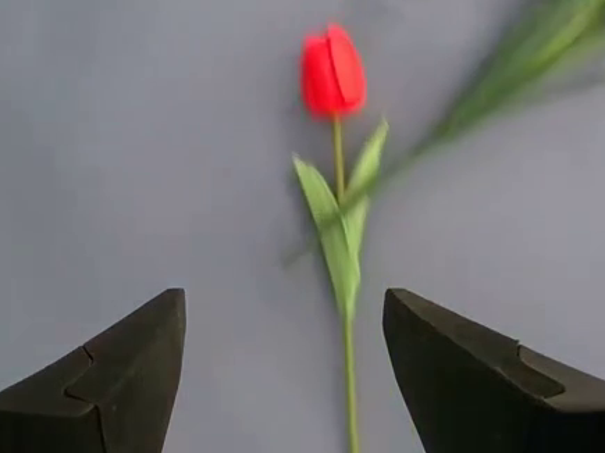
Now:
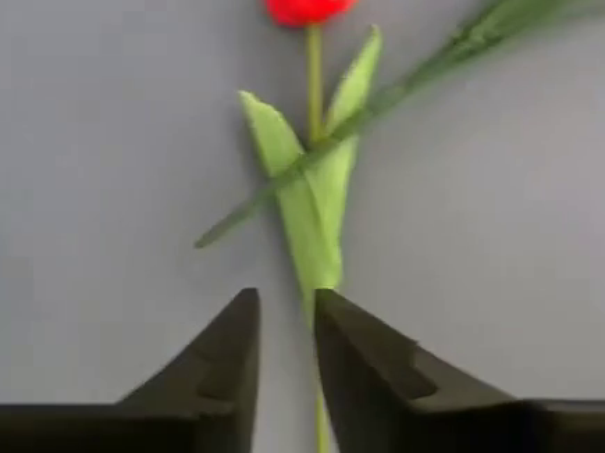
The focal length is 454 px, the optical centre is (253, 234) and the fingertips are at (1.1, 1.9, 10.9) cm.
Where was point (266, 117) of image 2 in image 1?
[310, 179]
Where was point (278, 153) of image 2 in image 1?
[319, 202]
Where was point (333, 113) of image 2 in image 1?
[354, 177]
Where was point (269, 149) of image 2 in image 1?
[312, 199]
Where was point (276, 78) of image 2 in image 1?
[314, 152]
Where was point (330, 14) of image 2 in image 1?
[346, 109]
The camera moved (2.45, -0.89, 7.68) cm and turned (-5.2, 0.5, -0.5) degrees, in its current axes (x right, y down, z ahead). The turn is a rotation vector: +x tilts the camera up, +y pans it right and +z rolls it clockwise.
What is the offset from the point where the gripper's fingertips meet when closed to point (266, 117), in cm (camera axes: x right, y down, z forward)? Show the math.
In image 1: (310, 179)
Lens distortion: small
Corrected for the turn = (310, 179) rotated by (5.2, -0.5, 0.5) degrees = (307, 137)
Disparity in x = 307 - 266 = 41 px
Pixels from centre = 307 - 253 = 54 px
Depth = (focal length * move right - pixels from centre * move ahead) / disparity = (454 * 2.45 - 54 * 7.68) / 41 = (1112.3 - 414.72) / 41 = 697.58 / 41 = 17.0 cm
Right of the camera = (x - centre x) * depth / focal length = (266 - 253) * 17.0 / 454 = 0.5 cm
Down from the camera = (y - centre y) * depth / focal length = (117 - 234) * 17.0 / 454 = -4.4 cm
From the fingertips = (right, down, depth) - fingertips = (0.5, -4.4, 17.0) - (1.1, 1.9, 10.9) = (-0.6, -6.3, 6.1) cm
If I closed now, would that point be between the fingertips? no
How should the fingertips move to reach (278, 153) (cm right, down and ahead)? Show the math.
In image 1: (319, 202)
Lens distortion: small
Corrected for the turn = (319, 202) rotated by (5.2, -0.5, 0.5) degrees = (316, 161)
Disparity in x = 316 - 278 = 38 px
Pixels from centre = 316 - 253 = 63 px
Depth = (focal length * move right - pixels from centre * move ahead) / disparity = (454 * 2.45 - 63 * 7.68) / 38 = (1112.3 - 483.84) / 38 = 628.46 / 38 = 16.5 cm
Right of the camera = (x - centre x) * depth / focal length = (278 - 253) * 16.5 / 454 = 0.9 cm
Down from the camera = (y - centre y) * depth / focal length = (153 - 234) * 16.5 / 454 = -2.9 cm
From the fingertips = (right, down, depth) - fingertips = (0.9, -2.9, 16.5) - (1.1, 1.9, 10.9) = (-0.2, -4.8, 5.6) cm
If I closed now, would that point be between the fingertips? no
